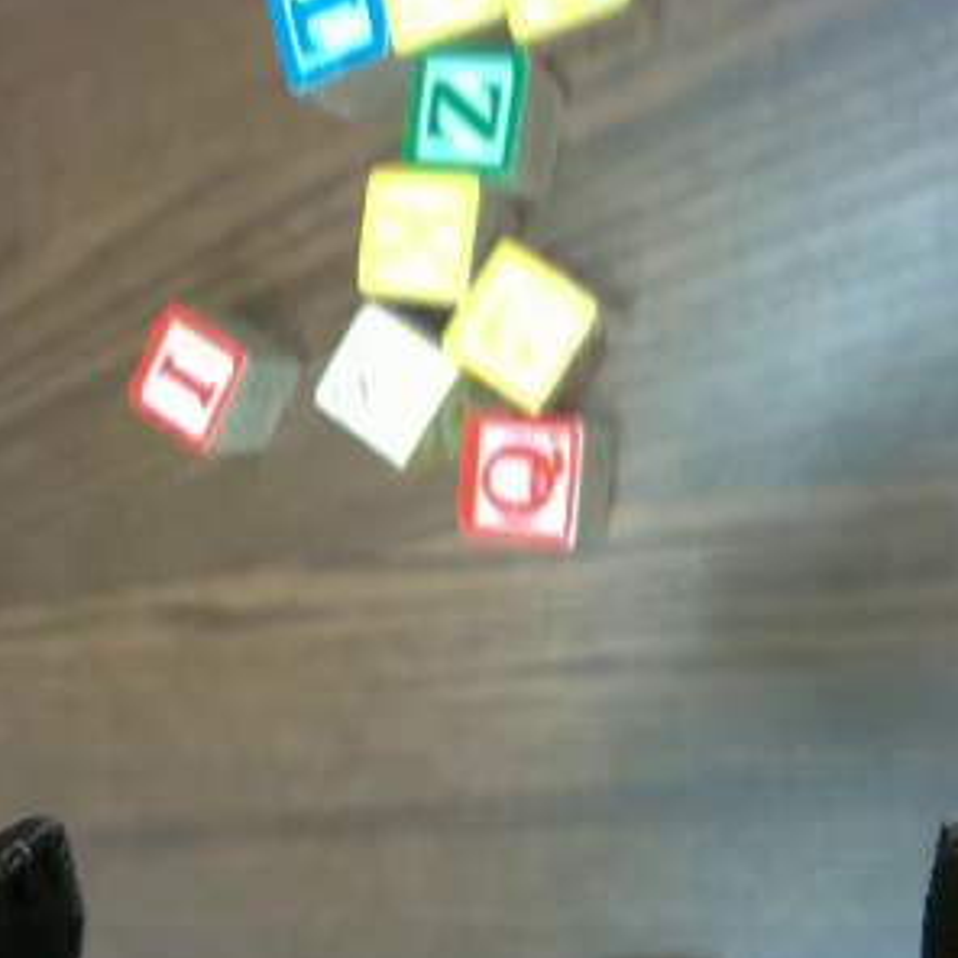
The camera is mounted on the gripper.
**Drawing a vertical line through the pale wooden block near x=215, y=383, how many of the red-printed block near x=529, y=454 and the pale wooden block near x=215, y=383 lie strictly to its right in the picture: none or one? Format: JSON**
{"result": "one"}

**To swap the places of the pale wooden block near x=215, y=383 and the red-printed block near x=529, y=454, which way in the image must the pale wooden block near x=215, y=383 move, left or right? Format: JSON**
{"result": "right"}

